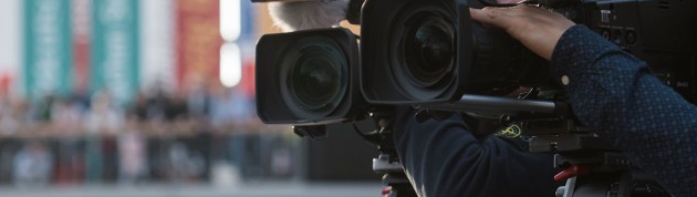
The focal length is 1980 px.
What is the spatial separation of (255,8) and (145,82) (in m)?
1.36

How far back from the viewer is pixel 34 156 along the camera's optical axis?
63.9 feet

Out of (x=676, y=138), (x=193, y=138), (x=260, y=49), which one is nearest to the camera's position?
(x=676, y=138)

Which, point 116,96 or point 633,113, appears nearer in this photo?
point 633,113

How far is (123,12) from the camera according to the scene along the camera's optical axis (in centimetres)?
2182

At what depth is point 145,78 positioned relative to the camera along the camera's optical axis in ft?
70.0

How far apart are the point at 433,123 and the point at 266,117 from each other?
33 cm

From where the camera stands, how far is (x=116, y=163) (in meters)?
19.3

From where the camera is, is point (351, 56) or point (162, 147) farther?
point (162, 147)

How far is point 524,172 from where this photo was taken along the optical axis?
360cm

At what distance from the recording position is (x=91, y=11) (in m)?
21.7

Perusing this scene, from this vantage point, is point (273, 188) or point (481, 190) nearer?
point (481, 190)

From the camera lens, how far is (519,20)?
2955 millimetres

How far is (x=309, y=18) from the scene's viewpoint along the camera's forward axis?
11.6ft

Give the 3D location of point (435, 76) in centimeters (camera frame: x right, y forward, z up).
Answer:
(13, 296, 3)

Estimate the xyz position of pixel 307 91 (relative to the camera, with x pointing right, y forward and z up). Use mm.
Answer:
(-69, 3297, 12)

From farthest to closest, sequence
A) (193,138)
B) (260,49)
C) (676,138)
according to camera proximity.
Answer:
(193,138)
(260,49)
(676,138)

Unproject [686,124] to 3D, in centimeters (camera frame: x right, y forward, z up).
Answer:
(47, 276, -4)

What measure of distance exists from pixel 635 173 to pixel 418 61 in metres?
0.42

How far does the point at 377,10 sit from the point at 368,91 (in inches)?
4.9

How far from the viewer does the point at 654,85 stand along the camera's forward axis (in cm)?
284

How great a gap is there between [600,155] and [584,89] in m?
0.33

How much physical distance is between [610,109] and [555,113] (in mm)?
214
